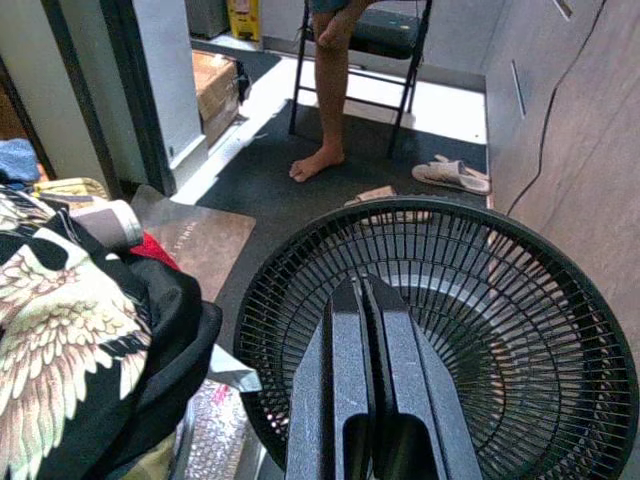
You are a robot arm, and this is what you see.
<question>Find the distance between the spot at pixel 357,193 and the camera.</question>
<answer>123 centimetres</answer>
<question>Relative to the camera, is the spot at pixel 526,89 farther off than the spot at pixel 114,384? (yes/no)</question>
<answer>yes</answer>
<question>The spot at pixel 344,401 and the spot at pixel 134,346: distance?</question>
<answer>18 centimetres</answer>
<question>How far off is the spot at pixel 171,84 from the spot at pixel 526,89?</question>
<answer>96 centimetres</answer>
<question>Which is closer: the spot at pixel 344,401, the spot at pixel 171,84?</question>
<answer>the spot at pixel 344,401</answer>
